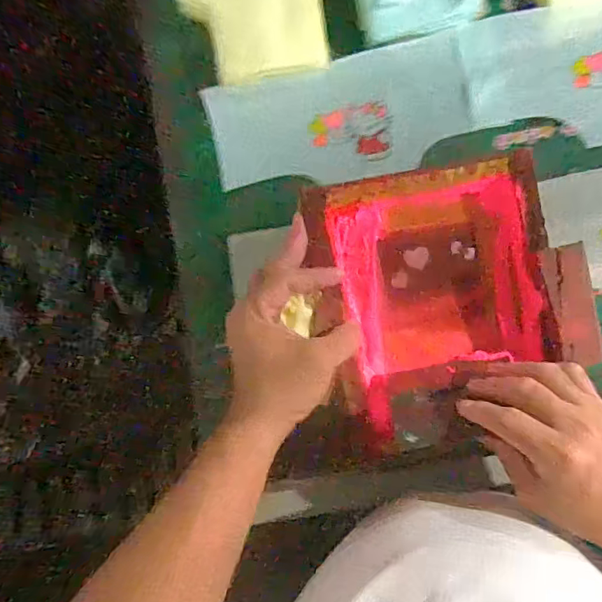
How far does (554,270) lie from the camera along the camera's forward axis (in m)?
0.401

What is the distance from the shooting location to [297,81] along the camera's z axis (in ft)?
1.830

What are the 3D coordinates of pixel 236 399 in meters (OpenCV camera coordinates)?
(-0.045, 0.077, 0.403)

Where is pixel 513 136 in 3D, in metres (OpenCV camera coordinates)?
(0.224, -0.171, 0.509)

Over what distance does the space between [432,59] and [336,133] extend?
12.6cm

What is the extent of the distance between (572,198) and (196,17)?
16.97 inches

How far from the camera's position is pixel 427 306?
479 mm

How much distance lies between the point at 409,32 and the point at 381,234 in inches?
9.11

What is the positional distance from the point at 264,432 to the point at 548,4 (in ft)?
1.690

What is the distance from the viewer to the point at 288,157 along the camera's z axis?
0.556m

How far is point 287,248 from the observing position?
450mm

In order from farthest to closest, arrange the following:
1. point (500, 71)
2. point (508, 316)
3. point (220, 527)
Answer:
1. point (500, 71)
2. point (508, 316)
3. point (220, 527)

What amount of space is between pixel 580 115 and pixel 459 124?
126 mm

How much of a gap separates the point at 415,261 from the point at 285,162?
0.596 feet

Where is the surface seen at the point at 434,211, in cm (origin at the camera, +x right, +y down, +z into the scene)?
(12.7, -8.3, 46.3)

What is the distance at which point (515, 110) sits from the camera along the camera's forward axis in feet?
1.695

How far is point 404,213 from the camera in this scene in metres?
0.466

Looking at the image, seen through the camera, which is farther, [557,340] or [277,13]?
[277,13]

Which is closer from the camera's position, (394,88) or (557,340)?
(557,340)

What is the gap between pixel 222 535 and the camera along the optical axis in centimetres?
38.8

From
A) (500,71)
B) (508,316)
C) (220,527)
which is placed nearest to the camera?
(220,527)

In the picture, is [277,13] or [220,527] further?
[277,13]

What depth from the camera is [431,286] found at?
476 mm
